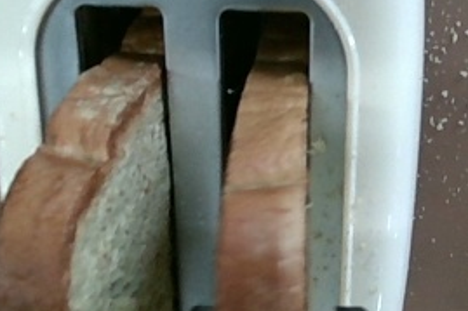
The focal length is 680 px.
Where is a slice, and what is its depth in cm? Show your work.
Position in the image: (265, 188)
Opposite edges: (217, 265), (305, 266)
Size in the image = √((305 − 217)² + (266 − 265)²) = 88 px
Physical size ≈ 1.7 cm
Depth = focal length × physical size ÷ size in the image = 680 × 1.7 ÷ 88 = 13.1 cm
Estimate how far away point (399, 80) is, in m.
0.191
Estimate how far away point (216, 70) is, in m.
0.192
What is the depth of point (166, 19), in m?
0.189
